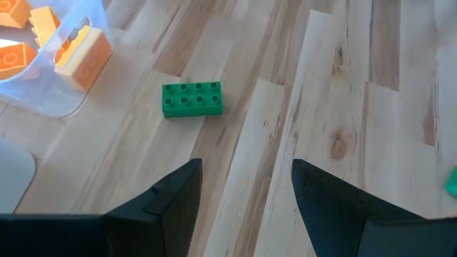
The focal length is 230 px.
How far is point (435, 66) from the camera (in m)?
0.31
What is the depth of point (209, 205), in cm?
22.9
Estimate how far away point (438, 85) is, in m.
0.30
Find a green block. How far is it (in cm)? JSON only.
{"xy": [191, 98], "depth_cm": 24.8}
